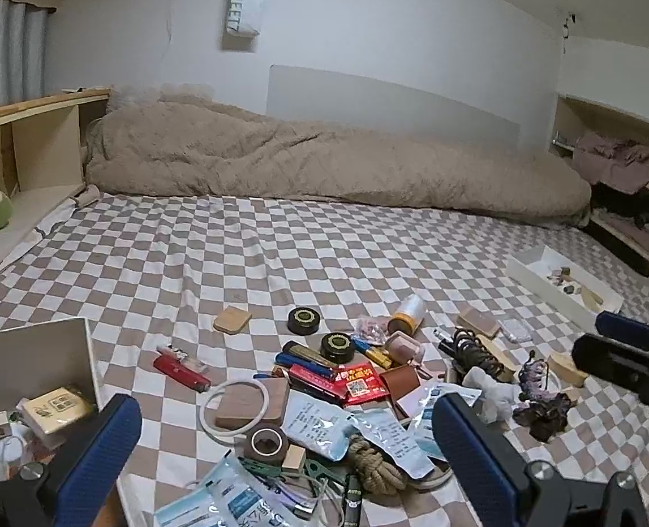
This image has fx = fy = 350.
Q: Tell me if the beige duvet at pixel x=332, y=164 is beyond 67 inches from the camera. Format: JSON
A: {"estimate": false}
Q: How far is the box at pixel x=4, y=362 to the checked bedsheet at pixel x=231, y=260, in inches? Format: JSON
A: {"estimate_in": 18.3}
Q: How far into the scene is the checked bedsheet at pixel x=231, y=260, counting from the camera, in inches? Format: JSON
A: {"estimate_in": 25.9}
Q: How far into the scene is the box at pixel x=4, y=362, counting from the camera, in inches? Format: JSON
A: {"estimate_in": 8.7}
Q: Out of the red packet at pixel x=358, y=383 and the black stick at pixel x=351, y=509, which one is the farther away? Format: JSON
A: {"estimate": "red packet"}
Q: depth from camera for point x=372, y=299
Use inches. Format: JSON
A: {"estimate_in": 24.0}
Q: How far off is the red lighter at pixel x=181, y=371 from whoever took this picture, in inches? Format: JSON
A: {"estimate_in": 15.2}
